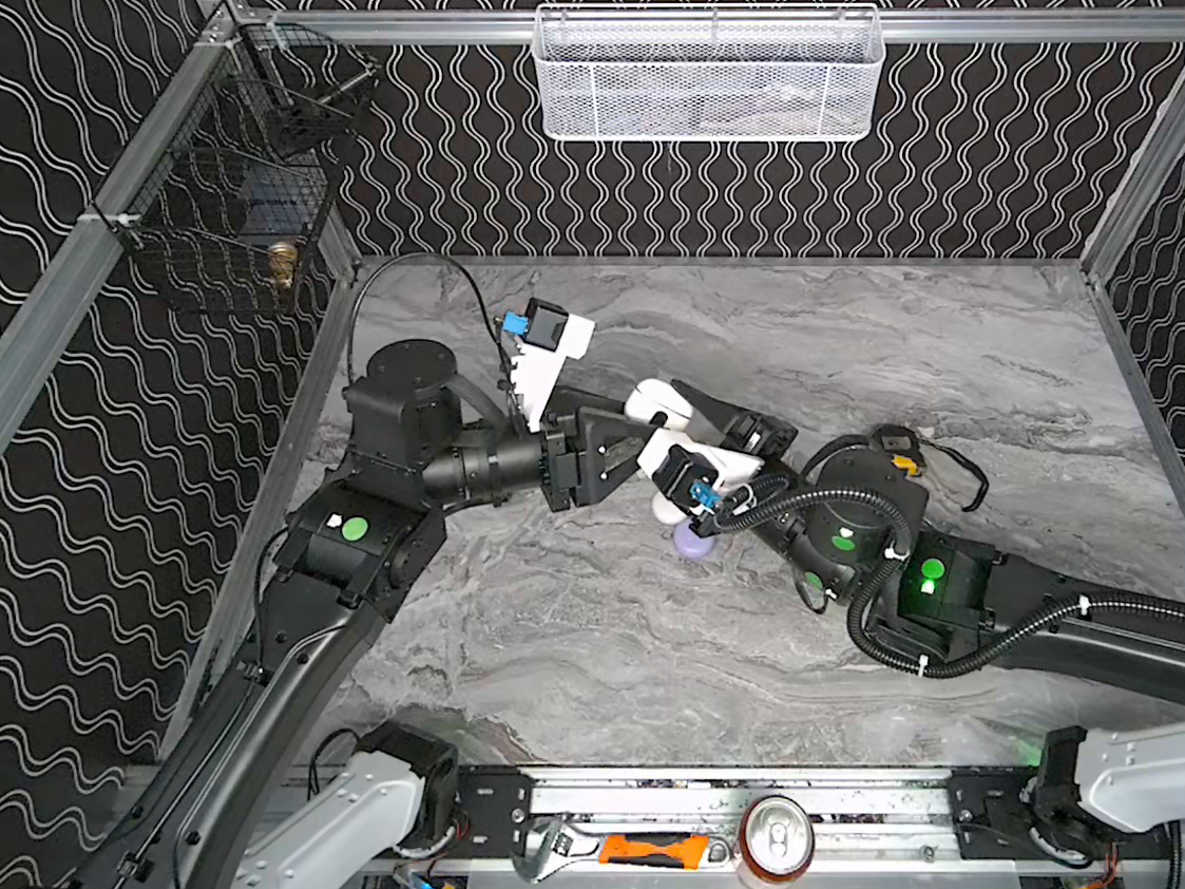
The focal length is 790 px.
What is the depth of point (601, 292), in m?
1.202
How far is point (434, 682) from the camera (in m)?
0.843
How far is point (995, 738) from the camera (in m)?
0.810
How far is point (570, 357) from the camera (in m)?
0.581
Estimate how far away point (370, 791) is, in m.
0.603
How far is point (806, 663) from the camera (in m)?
0.854
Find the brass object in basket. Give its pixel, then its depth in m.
(280, 256), 0.825 m
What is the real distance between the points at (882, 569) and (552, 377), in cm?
26.4
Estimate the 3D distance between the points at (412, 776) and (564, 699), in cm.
21.9
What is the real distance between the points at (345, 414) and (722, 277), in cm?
57.4
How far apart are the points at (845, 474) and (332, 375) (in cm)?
84.2
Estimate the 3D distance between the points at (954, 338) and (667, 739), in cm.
67.8
